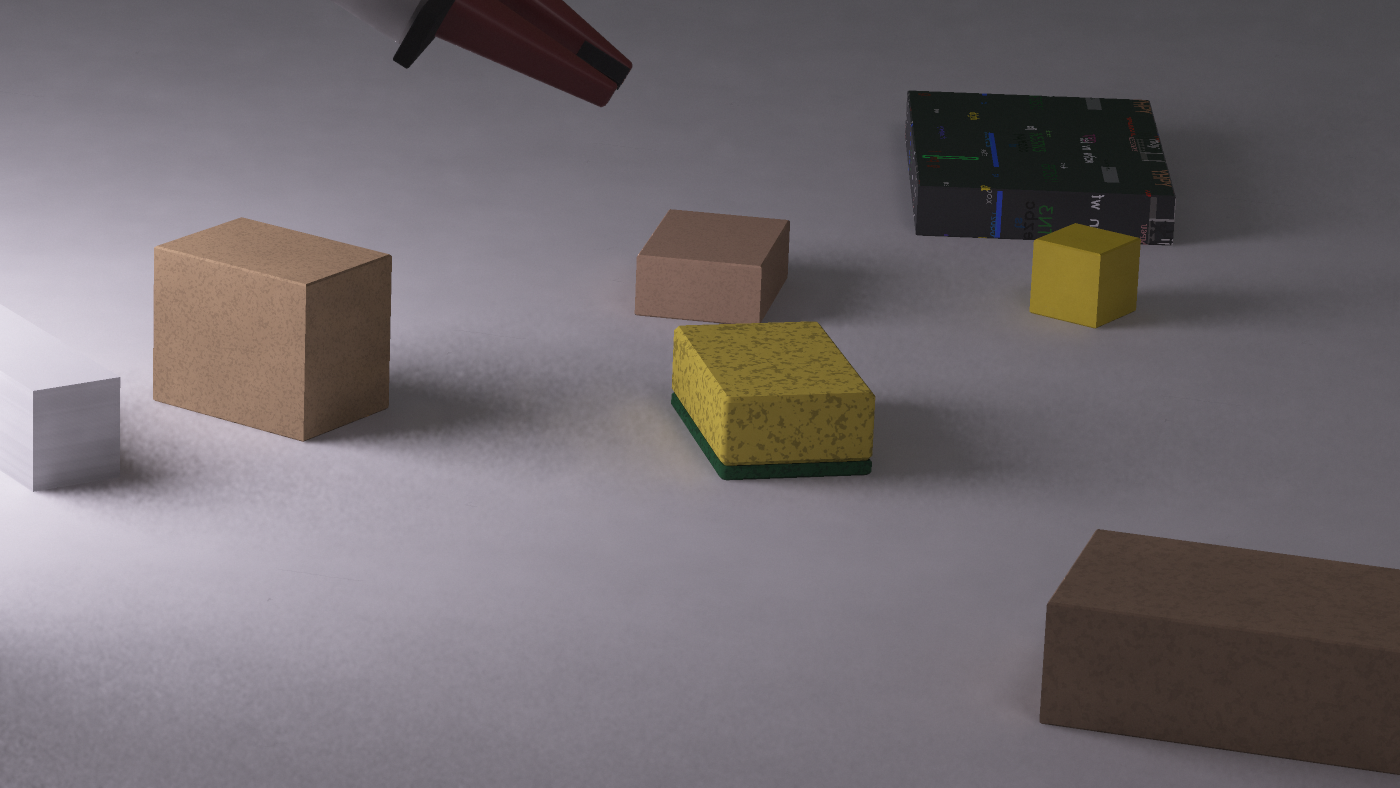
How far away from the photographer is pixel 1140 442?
2.266m

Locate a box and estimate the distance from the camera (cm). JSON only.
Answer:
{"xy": [1036, 166], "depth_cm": 256.8}

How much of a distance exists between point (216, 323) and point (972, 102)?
1.843ft

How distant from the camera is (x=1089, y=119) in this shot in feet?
8.698

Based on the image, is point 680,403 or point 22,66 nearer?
point 680,403

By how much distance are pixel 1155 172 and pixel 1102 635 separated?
65.4cm

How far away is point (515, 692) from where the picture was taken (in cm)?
197.2

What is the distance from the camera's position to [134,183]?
256.8 centimetres

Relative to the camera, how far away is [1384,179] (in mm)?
2659

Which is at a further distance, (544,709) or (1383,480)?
(1383,480)

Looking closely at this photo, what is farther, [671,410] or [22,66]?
[22,66]

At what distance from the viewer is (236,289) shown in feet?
7.298

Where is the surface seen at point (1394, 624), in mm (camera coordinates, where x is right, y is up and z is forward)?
(249, -83, 1940)

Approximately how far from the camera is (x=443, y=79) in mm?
2766

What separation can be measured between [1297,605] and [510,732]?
287 millimetres

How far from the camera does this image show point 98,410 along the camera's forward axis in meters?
2.161

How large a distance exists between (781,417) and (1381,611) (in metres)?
0.331

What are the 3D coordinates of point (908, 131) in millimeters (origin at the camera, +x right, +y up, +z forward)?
(102, 129, 2658)
